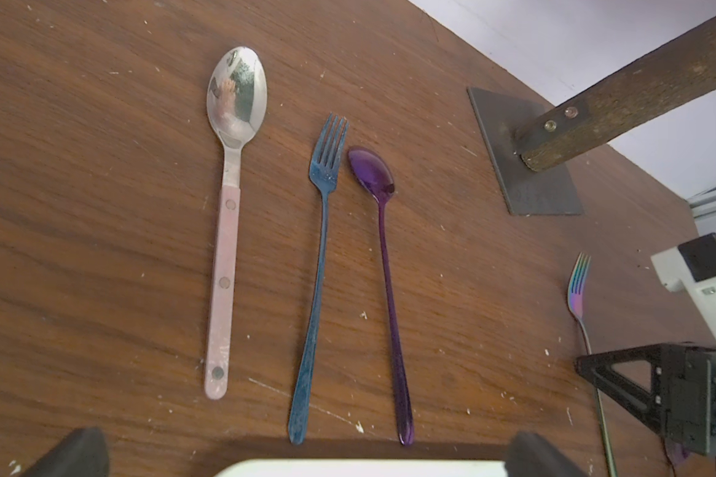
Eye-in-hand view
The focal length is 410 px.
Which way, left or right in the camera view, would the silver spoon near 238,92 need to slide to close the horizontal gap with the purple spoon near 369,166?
right
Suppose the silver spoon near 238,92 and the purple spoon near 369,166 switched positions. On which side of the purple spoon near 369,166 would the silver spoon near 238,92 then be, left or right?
right
